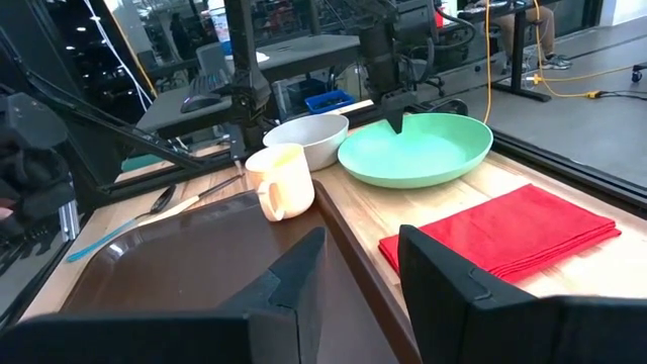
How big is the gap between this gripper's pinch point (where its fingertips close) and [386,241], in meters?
0.288

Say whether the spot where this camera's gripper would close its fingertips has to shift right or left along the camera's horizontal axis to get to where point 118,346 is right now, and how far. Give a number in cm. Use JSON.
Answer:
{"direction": "left", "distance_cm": 3.4}

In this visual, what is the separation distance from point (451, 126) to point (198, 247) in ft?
1.560

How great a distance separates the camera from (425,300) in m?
0.079

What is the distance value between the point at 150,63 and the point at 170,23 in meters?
0.457

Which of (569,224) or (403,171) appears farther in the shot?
(403,171)

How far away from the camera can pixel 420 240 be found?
9.2 cm

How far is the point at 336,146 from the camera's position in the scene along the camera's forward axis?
594 millimetres

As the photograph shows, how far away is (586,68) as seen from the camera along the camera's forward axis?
3.217 meters

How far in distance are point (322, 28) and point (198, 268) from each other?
4.485ft

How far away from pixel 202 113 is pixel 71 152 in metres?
0.403

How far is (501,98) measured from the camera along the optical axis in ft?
9.989

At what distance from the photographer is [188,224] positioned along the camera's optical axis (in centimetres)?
53.1

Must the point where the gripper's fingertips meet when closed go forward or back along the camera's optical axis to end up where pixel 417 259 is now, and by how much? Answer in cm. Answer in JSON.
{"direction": "back", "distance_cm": 2.7}

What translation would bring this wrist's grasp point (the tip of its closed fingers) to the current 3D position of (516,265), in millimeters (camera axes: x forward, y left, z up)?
(209, -171, -62)

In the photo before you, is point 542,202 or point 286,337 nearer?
point 286,337

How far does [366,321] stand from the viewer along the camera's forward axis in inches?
12.13

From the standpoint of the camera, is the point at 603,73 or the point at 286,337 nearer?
the point at 286,337

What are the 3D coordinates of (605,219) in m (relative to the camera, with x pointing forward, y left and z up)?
(0.341, -0.289, -0.039)

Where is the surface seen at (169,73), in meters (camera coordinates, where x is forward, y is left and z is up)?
(3.480, 1.718, 1.174)

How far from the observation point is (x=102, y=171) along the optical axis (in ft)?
2.316

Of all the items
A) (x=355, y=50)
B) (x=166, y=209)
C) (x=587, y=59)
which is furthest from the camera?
(x=587, y=59)

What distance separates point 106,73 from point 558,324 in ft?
13.766

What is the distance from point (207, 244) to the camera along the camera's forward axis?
0.475 meters

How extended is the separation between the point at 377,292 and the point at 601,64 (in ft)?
13.666

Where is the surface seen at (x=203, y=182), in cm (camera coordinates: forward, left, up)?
(67.8, 26.2, 0.1)

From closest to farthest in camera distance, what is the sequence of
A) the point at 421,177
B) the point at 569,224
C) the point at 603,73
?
the point at 569,224 < the point at 421,177 < the point at 603,73
